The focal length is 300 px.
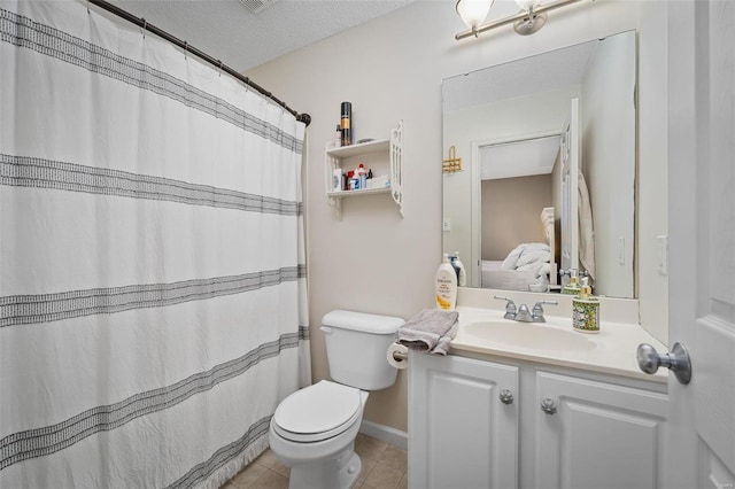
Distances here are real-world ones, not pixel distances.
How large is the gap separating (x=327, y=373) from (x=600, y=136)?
1.89 metres

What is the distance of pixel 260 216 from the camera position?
5.36 ft

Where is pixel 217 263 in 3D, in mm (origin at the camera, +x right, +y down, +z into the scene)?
(-698, 88, 1414)

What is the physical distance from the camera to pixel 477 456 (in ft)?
3.34

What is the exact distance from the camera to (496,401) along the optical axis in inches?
38.8

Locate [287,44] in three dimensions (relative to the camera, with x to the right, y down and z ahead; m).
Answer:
(-0.51, -1.28, 1.94)

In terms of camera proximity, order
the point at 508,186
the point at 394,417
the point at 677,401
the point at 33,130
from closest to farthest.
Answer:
the point at 677,401, the point at 33,130, the point at 508,186, the point at 394,417

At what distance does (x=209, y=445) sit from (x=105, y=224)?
1.04 m

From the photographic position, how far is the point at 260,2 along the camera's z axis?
1.60m

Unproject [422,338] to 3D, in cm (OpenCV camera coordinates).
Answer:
(19, 32, 105)

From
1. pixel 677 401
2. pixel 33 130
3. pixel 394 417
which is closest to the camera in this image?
pixel 677 401

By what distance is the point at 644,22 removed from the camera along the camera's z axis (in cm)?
113

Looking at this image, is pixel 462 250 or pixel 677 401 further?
pixel 462 250

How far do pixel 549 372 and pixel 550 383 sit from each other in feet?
0.10

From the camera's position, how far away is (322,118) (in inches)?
76.2

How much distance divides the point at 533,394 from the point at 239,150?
5.25ft

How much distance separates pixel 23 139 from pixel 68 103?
17 centimetres

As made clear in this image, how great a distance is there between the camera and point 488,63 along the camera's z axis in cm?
146

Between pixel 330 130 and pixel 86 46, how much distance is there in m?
1.15

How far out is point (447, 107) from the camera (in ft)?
5.02

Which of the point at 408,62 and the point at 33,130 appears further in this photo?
the point at 408,62

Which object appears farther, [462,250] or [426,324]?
[462,250]

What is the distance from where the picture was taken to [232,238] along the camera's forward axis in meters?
1.49
